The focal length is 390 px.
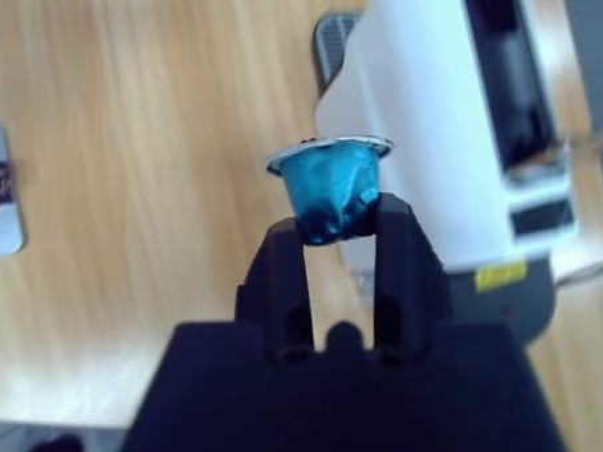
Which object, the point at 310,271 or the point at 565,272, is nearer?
the point at 310,271

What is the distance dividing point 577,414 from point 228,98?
577 millimetres

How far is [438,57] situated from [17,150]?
0.345 metres

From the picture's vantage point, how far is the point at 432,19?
9.14 inches

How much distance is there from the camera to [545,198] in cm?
22.2

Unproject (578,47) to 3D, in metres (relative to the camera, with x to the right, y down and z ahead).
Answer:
(1.131, -0.735, 1.509)

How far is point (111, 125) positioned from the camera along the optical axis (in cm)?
37.5

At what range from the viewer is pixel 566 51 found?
1.726 ft

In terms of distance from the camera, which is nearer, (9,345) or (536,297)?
(536,297)

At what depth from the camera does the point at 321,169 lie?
0.109m

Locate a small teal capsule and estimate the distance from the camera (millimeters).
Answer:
(330, 179), 109 millimeters

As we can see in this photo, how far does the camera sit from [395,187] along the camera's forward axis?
28.4cm

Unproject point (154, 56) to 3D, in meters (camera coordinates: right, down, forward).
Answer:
(-0.138, -0.161, 0.390)

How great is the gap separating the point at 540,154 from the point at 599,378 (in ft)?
1.475

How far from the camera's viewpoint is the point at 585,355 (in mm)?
489

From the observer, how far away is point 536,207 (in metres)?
0.221

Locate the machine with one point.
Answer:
(436, 94)

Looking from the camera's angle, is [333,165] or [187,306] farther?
[187,306]

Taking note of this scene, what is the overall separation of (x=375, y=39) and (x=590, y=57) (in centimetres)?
178.3
